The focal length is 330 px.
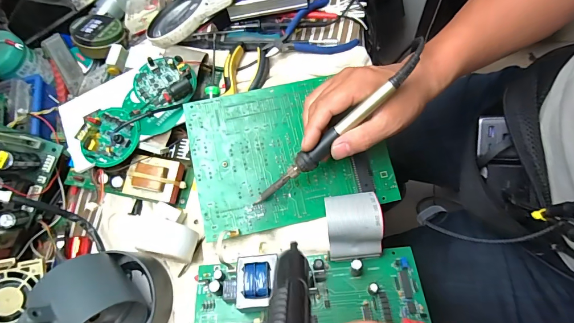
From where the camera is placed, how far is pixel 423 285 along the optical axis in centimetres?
44.1

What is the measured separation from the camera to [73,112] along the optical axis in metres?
0.398

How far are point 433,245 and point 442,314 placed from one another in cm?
9.7

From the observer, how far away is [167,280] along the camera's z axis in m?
0.366

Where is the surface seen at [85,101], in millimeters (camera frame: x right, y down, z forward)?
(-246, -73, 400)

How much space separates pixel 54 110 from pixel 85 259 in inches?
8.74

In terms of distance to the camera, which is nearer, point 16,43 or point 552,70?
point 552,70

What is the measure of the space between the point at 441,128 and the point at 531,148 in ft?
0.535

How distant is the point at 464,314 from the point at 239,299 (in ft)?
0.962

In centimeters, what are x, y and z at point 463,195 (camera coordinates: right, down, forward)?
(22.0, 4.3, 40.8)

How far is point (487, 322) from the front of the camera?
402mm

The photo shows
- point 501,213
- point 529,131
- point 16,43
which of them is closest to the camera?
point 529,131

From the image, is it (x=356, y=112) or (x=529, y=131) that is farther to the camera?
(x=529, y=131)

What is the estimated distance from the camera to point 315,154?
12.58 inches

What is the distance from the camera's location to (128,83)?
15.96 inches

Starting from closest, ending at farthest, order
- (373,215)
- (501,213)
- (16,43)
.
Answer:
(373,215) < (501,213) < (16,43)

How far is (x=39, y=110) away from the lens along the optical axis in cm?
41.7

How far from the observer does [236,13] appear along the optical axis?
16.66 inches

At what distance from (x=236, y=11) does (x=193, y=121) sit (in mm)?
160

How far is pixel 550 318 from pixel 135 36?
0.654 m

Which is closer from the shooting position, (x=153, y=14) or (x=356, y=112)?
(x=356, y=112)

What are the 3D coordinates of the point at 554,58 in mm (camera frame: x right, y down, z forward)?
(315, -122, 386)

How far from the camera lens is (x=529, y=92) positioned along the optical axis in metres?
0.367
